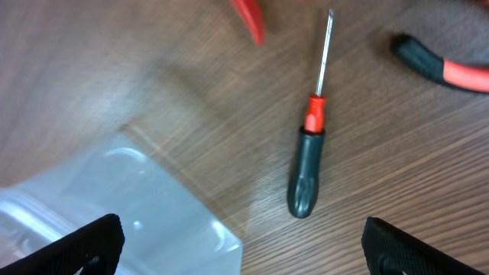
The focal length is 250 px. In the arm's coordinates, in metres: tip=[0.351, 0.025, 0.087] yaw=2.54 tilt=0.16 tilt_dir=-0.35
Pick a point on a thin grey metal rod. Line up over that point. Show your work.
Thin grey metal rod: pixel (330, 17)
Spot straight below the gripper: (264, 124)
Error right in the image ≈ 0.035 m
Error up in the image ≈ 0.070 m
Image right, in the arm's axes = (cos(yaw), sin(yaw)) = (cos(2.54), sin(2.54)) = (-0.824, 0.566)
Image up, in the arm's axes = (-sin(yaw), cos(yaw)) = (-0.566, -0.824)
Move = error right * image right + error up * image up = 0.035 * (-0.824, 0.566) + 0.070 * (-0.566, -0.824) = (-0.068, -0.038) m
New position = tip + move = (0.351, 0.025) + (-0.068, -0.038) = (0.283, -0.013) m
Length of the move = sqrt((-0.068)^2 + (-0.038)^2) = 0.078 m
Lined up before the move (within 0.02 m)? 0.078 >= 0.02, so no
